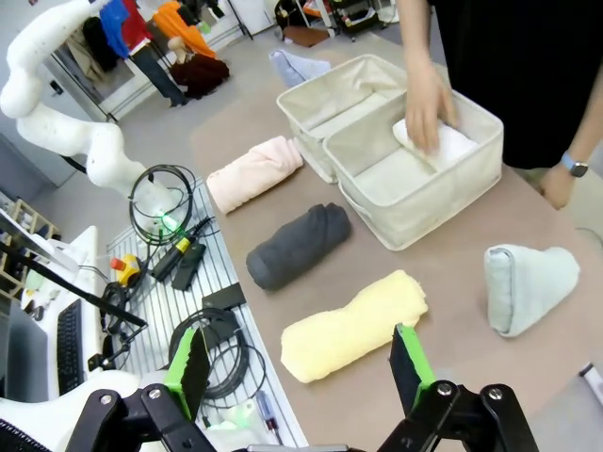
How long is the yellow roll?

Around 24.1 cm.

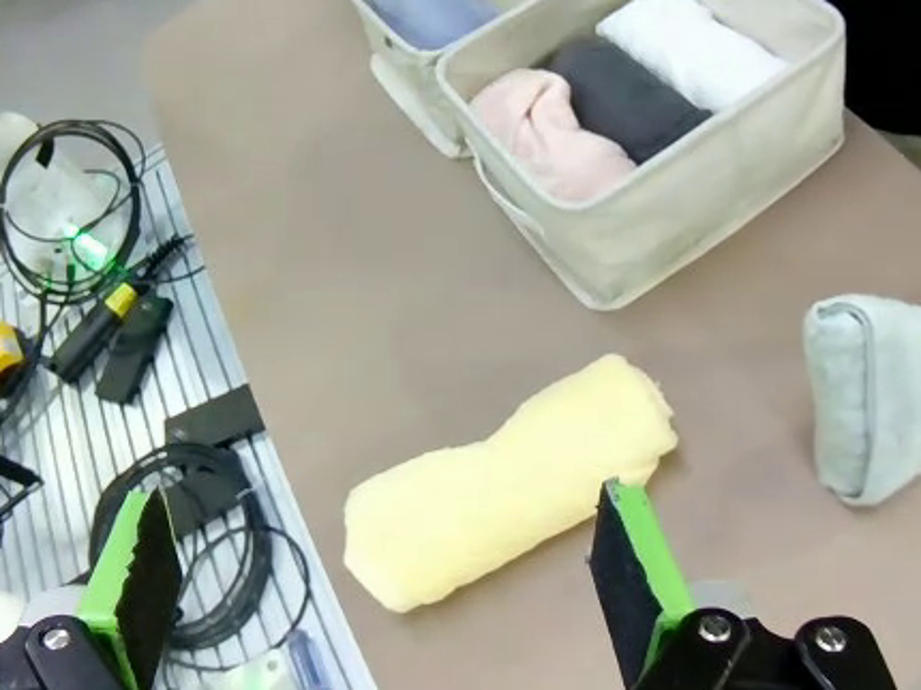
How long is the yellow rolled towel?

Around 24.1 cm.

